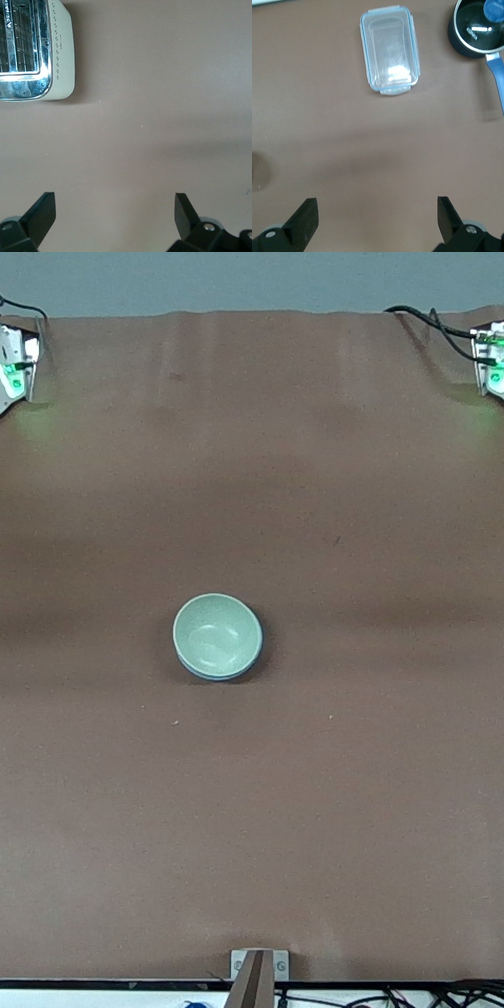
Prompt: What's the 3D distance the surface at [308, 180] to the surface at [370, 156], in cm? Roughly is fine. Reply in plain English.
Response: The distance separating the surface at [308, 180] and the surface at [370, 156] is roughly 22 cm.

Prompt: How far away does the surface at [443, 184] sit from the point where this was shot, in cm? Roughly is fine. Reply in plain English.
Response: The estimated depth of the surface at [443, 184] from the camera is 61 cm.

Prompt: Please report the distance between the lens and the surface at [361, 171]. I need it in cm. Roughly is fine. Reply in plain English.
Response: The photo places the surface at [361, 171] at a depth of 64 cm.

